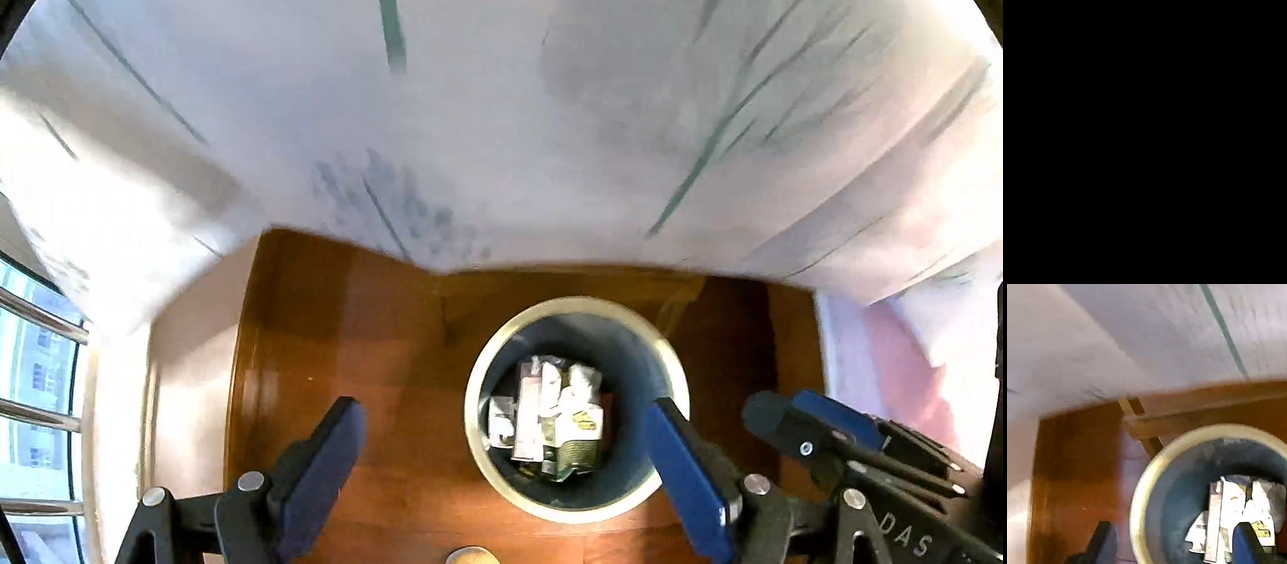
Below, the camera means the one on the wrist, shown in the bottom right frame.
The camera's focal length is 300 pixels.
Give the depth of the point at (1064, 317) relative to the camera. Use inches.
The point at (1064, 317) sits about 3.6 inches away.

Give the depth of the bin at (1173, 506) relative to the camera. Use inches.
The bin at (1173, 506) sits about 18.1 inches away.

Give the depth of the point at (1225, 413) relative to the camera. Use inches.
The point at (1225, 413) sits about 18.1 inches away.

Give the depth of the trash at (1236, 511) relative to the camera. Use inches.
The trash at (1236, 511) sits about 17.6 inches away.

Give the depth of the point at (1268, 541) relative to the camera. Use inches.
The point at (1268, 541) sits about 15.9 inches away.

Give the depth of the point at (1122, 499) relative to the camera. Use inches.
The point at (1122, 499) sits about 26.6 inches away.

